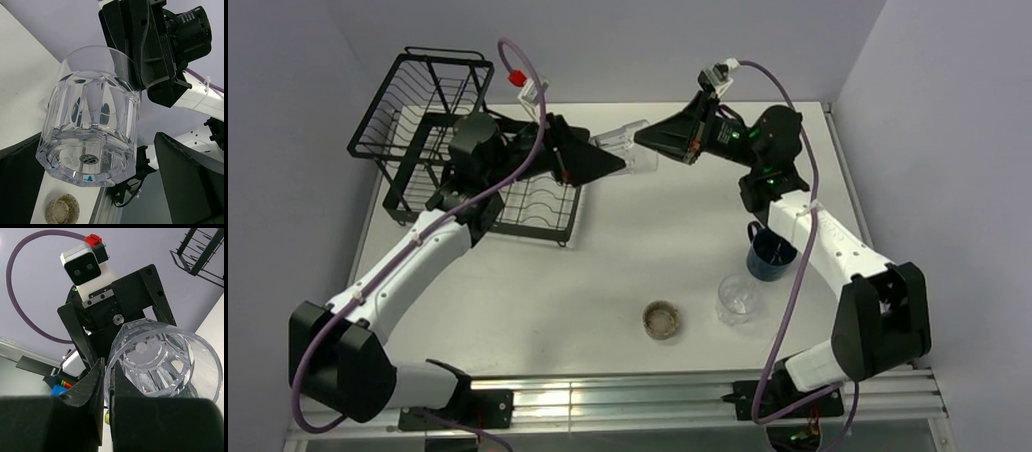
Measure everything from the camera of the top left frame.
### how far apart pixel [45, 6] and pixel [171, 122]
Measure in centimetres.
around 70 cm

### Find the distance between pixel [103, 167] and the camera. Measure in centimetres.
around 12 cm

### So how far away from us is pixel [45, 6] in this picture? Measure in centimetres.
around 67 cm

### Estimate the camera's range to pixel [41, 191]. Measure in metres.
around 0.43 m

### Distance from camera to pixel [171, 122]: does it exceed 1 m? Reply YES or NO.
NO

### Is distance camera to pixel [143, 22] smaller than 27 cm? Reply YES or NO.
YES

